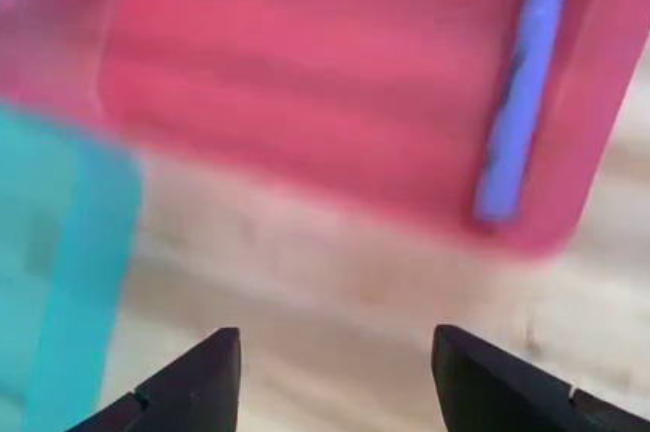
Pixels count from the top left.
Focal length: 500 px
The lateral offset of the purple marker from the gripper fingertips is 85 millimeters to the right.
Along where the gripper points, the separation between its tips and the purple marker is 128 millimeters.
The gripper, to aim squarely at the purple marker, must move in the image up.
